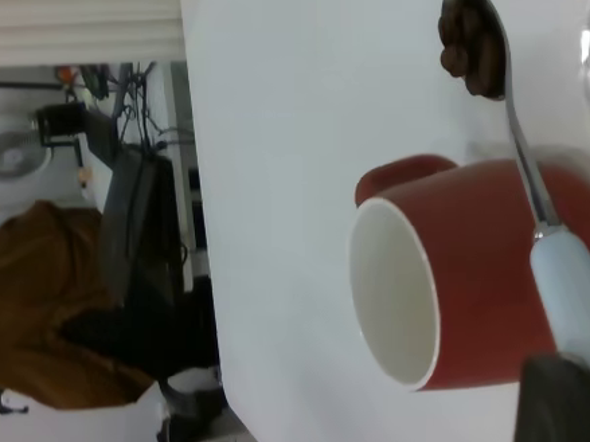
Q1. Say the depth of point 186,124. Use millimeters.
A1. 1405

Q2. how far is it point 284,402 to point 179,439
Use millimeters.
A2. 2379

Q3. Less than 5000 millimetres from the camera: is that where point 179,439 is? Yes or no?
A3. yes

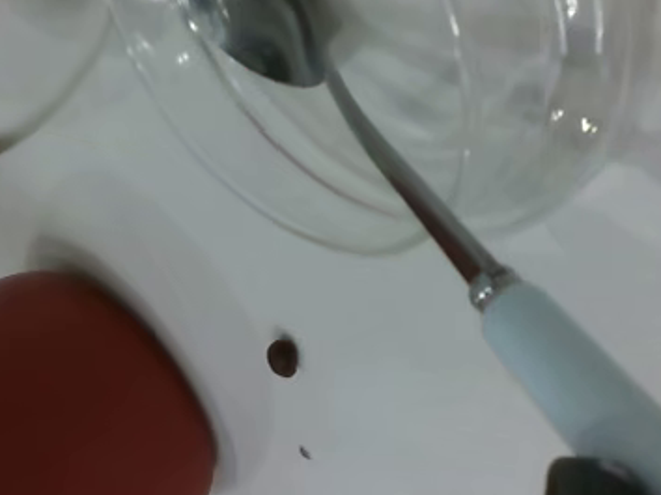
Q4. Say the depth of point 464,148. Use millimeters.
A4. 177

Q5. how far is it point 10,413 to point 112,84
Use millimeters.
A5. 88

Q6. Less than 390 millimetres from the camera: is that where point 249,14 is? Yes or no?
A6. yes

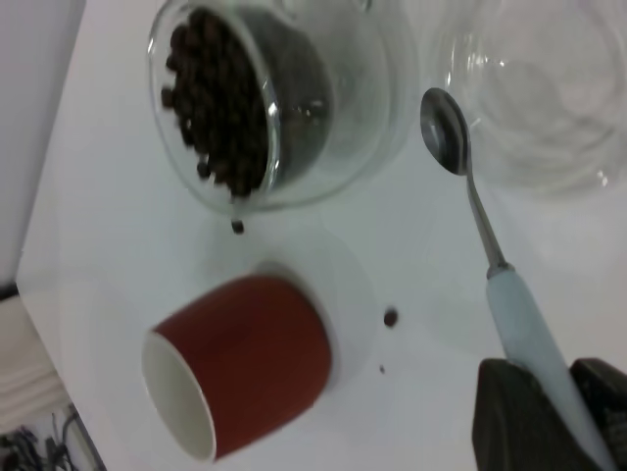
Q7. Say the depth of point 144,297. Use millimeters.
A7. 560

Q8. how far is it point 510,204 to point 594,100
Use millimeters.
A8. 52

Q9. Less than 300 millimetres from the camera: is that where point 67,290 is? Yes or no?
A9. no

